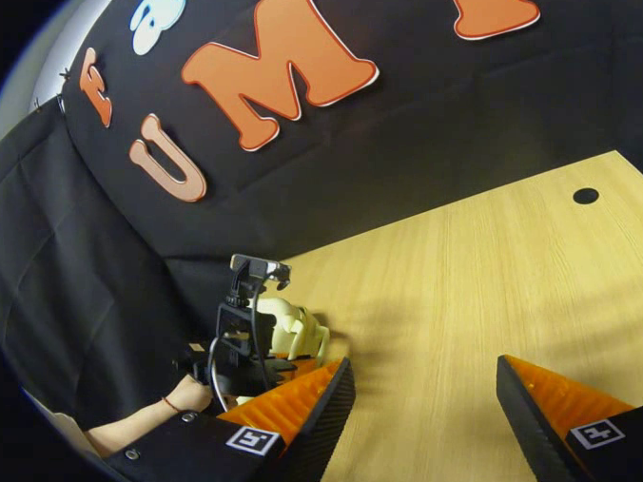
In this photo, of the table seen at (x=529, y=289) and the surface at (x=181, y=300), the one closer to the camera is the table seen at (x=529, y=289).
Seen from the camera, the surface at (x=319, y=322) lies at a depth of 69.4cm.
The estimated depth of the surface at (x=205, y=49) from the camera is 48.9cm.
